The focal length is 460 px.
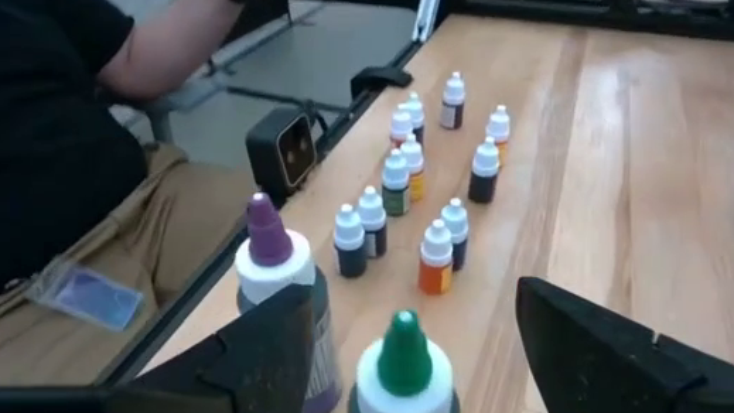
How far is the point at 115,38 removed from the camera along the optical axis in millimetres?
739

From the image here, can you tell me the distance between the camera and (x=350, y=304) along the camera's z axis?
26.5cm

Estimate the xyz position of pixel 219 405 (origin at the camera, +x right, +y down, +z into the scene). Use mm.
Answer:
(-18, 24, 56)

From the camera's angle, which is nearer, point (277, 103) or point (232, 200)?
point (232, 200)

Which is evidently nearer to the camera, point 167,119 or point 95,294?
point 95,294

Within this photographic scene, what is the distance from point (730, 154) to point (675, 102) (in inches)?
3.46

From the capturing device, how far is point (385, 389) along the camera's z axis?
0.13m

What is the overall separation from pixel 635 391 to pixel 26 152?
660 mm

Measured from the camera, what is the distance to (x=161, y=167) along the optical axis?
76.7 cm

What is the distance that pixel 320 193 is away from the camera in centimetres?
34.6

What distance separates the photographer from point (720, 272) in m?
0.27

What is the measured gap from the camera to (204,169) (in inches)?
30.95

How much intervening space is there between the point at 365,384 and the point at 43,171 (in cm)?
59.3

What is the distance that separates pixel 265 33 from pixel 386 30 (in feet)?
2.55

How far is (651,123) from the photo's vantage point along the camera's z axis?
1.315 ft

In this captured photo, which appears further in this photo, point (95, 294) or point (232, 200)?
point (232, 200)

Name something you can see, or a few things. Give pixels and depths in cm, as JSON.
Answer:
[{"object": "person", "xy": [34, 128], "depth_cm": 56.3}]

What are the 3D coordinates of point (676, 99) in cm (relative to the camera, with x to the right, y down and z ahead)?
(29.5, -10.2, 43.2)
